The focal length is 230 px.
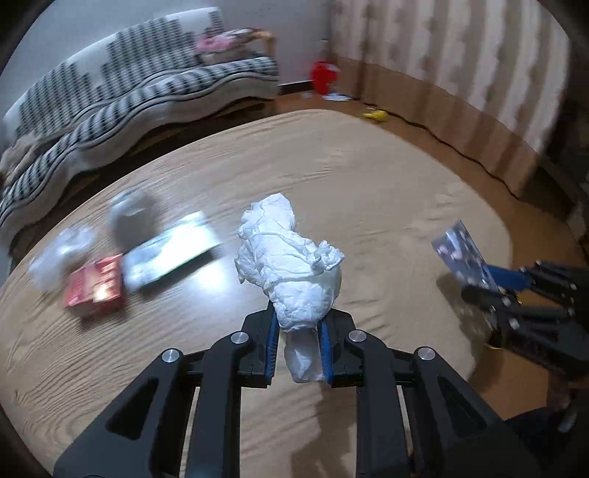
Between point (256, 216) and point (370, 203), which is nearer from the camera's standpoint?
point (256, 216)

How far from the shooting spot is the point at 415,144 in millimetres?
1313

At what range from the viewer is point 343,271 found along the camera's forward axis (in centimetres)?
21.3

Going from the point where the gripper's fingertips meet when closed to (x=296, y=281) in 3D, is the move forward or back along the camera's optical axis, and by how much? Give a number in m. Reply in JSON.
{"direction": "back", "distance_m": 0.034}

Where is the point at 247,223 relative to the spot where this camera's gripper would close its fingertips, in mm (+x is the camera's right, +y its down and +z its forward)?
(-29, -44, 6)

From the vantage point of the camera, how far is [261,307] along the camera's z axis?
0.189 m

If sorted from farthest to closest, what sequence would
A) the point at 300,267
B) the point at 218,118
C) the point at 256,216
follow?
the point at 218,118 → the point at 256,216 → the point at 300,267

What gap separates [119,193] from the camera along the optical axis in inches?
11.41

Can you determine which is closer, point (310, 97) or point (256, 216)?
point (256, 216)

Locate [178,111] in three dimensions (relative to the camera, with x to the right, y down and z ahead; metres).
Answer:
(-0.478, -0.517, 0.725)

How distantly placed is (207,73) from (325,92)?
4.884 ft

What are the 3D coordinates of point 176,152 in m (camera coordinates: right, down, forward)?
(-0.221, -0.158, 0.356)

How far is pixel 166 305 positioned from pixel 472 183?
1592 mm

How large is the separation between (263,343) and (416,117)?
6.583 ft

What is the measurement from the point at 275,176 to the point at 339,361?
0.892 ft

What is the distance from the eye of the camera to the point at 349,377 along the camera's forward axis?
0.060 m

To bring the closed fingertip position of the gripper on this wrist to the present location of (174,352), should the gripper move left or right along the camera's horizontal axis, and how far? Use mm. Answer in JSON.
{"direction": "left", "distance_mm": 41}

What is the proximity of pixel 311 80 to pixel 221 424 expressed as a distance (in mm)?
2470

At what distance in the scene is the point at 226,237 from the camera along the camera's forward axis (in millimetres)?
236

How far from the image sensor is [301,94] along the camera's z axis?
186.1 centimetres

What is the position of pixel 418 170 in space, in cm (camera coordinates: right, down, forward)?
(20.8, -11.5, 33.2)

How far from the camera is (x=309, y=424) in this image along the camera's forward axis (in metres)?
0.127

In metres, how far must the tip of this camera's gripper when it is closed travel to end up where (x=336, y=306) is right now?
0.074

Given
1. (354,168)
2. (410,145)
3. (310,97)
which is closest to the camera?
(354,168)

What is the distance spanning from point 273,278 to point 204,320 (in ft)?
0.400

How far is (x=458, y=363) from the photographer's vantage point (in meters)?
0.147

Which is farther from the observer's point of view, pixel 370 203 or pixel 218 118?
pixel 218 118
